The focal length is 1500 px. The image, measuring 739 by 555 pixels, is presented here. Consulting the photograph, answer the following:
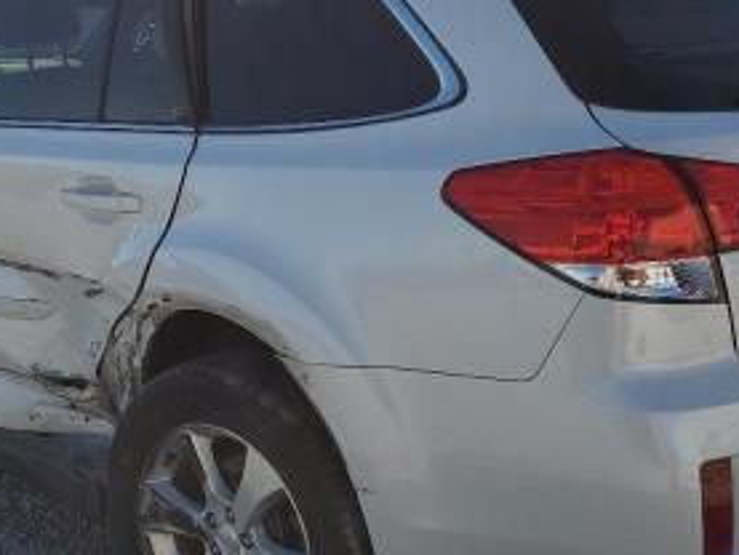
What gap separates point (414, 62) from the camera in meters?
3.00

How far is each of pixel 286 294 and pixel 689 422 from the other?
32.8 inches

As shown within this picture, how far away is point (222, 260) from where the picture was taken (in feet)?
10.2

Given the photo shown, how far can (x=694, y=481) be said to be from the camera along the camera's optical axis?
8.81 ft

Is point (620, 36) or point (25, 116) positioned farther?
point (25, 116)

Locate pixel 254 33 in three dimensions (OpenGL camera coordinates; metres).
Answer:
(-0.25, 0.54, -3.32)

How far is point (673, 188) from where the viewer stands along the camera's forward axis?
106 inches

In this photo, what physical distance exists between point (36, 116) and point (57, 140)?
161mm

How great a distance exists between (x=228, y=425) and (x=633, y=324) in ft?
3.01

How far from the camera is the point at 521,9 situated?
294 centimetres

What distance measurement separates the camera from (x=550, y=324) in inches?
107

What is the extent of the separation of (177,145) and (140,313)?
1.27 ft

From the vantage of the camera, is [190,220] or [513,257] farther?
[190,220]

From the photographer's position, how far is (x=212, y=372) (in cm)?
317

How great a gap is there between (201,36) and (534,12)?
0.85 meters

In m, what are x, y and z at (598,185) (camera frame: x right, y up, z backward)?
(0.41, 0.16, -2.71)

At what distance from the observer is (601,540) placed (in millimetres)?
2763

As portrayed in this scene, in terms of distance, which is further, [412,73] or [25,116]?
[25,116]

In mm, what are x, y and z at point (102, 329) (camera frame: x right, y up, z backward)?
(-622, -121, -3478)

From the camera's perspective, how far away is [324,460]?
304 cm

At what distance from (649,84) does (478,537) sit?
917 millimetres
